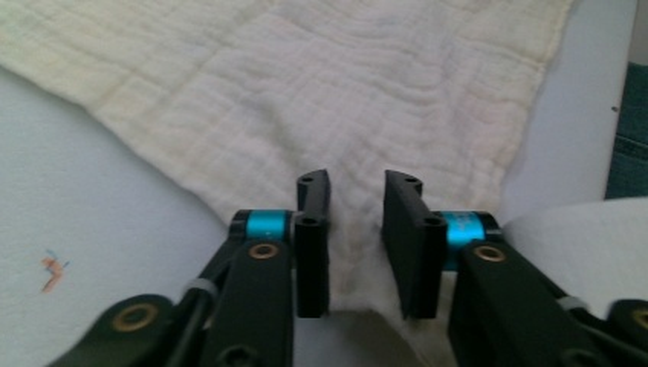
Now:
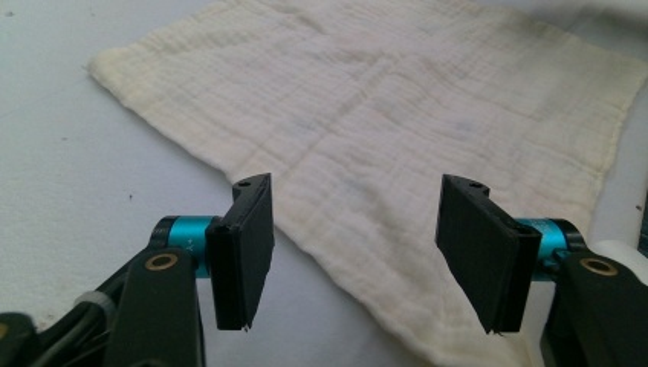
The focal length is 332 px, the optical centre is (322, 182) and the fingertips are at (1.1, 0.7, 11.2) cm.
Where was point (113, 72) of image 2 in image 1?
out of view
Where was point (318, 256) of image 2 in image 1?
[202, 192]
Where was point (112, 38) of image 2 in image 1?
out of view
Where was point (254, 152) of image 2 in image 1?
[125, 78]
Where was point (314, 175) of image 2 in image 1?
[200, 98]
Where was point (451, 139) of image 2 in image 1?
[372, 40]
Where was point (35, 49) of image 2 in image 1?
out of view
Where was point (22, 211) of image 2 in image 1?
out of view
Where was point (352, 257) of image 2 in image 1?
[244, 189]
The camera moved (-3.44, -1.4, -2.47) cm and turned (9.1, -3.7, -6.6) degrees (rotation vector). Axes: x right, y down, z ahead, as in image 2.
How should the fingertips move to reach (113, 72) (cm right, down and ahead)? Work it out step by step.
In image 1: out of view, so can't triangulate
Estimated depth ≈ 21.4 cm
Right of the camera ≈ -13.6 cm
Down from the camera ≈ -7.2 cm
From the fingertips = (right, down, depth) − fingertips = (-13.6, -7.2, 21.4) − (1.1, 0.7, 11.2) = (-14.7, -7.9, 10.2) cm
Between the fingers? no
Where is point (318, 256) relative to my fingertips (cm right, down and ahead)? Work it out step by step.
In image 1: (202, 192)
Lens distortion: small
With the camera's turn undone = (202, 192) rotated by (-9.1, 3.7, 6.6) degrees = (221, 232)
Shift in x = 221 − 318 = -97 px
Pixels from centre = 221 − 322 = -101 px
Depth = (focal length × move right − pixels from centre × move ahead) / shift = (332 × (-3.44) − (-101) × (-2.47)) / (-97) = (-1142.08 − 249.47) / (-97) = -1391.55 / (-97) = 14.3 cm
Right of the camera = (x − centre x) × depth / focal length = (318 − 322) × 14.3 / 332 = -0.2 cm
Down from the camera = (y − centre y) × depth / focal length = (256 − 182) × 14.3 / 332 = 3.2 cm
From the fingertips = (right, down, depth) − fingertips = (-0.2, 3.2, 14.3) − (1.1, 0.7, 11.2) = (-1.3, 2.5, 3.1) cm
Between the fingers? no
